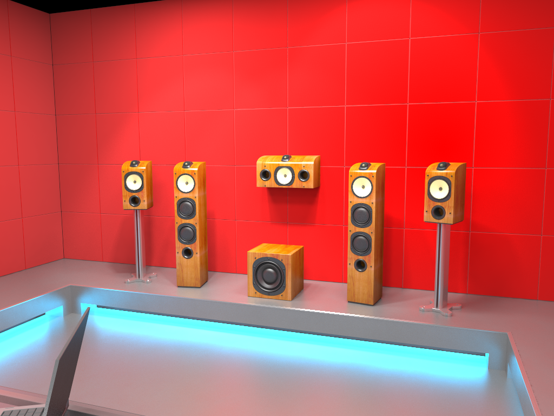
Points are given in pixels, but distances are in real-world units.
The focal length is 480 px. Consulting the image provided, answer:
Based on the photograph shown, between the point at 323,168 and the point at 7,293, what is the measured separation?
9.07 ft

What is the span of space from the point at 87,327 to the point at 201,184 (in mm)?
1449

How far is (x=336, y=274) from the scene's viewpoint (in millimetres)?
4152

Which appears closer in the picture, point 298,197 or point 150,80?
point 298,197

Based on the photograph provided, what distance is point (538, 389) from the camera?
2301 millimetres

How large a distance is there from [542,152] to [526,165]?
140mm

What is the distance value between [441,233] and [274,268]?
4.08ft

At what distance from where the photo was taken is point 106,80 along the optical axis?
184 inches

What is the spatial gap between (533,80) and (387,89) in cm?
104

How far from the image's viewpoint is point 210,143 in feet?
14.4

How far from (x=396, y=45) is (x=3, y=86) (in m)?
3.46

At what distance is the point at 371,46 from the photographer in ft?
12.6

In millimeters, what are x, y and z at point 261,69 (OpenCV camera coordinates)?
(-138, -1198, 4157)

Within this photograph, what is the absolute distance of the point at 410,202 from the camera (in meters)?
3.88

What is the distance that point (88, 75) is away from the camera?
4740mm

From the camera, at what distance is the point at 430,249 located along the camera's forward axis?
3.87 metres

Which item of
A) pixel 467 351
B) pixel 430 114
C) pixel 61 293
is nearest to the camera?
pixel 467 351

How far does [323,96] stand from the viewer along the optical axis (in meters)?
4.01

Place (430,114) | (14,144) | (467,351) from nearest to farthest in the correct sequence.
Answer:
(467,351), (430,114), (14,144)

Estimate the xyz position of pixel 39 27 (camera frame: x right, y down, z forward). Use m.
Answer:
(-2.32, -1.77, 4.69)

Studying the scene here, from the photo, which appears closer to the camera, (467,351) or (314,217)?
(467,351)

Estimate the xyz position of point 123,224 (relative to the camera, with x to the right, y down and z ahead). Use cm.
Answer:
(-154, 17, 481)

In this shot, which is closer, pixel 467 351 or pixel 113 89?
pixel 467 351
